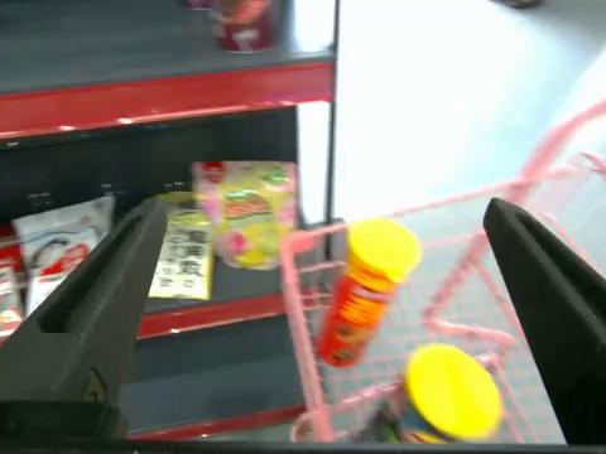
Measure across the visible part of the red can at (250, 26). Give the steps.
Actual size ≈ 6.2 cm
Endpoints: (216, 26), (275, 26)
Size in pixels = 275 - 216 = 59 px
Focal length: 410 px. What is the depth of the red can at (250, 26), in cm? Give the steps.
Distance = focal length * actual size / size in pixels = 410 * 6.2 / 59 = 43.1 cm
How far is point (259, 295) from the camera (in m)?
0.73
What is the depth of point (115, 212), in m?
0.88
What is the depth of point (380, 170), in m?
1.85
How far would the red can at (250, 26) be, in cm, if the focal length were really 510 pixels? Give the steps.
Distance = focal length * actual size / size in pixels = 510 * 6.2 / 59 = 53.6 cm
